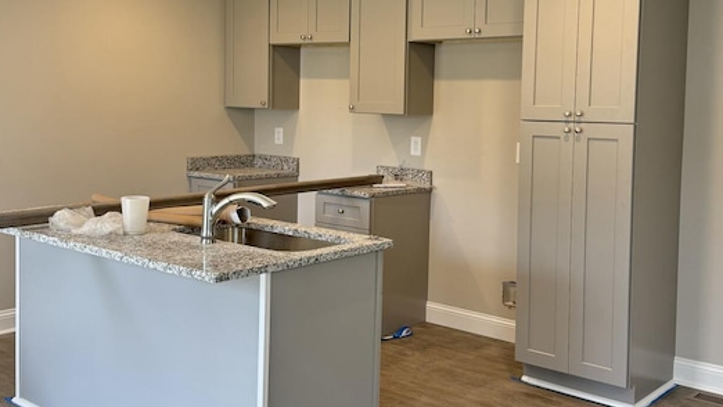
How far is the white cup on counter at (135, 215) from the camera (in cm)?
312.1
